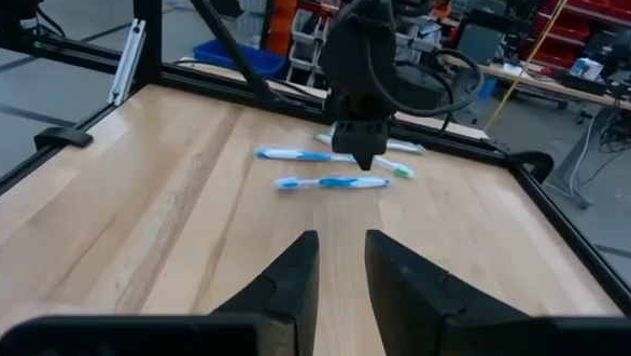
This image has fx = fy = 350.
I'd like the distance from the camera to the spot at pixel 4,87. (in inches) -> 82.1in from the camera.
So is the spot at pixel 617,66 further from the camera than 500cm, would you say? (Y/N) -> N
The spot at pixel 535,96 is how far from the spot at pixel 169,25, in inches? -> 183.8in
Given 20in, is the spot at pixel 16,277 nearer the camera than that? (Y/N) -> Y
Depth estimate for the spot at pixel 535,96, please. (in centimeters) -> The spot at pixel 535,96 sits about 472.3cm away.
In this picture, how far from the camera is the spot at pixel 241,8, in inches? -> Depth: 99.1in.
